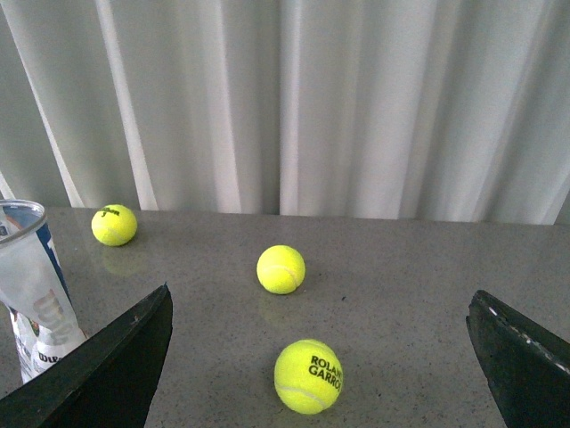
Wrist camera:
can in frame = True
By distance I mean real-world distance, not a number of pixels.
dist the spot at (200,138) to the spot at (212,116) = 6 cm
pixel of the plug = No plug in view
the spot at (340,96) ↔ the spot at (297,36) distance = 13 cm
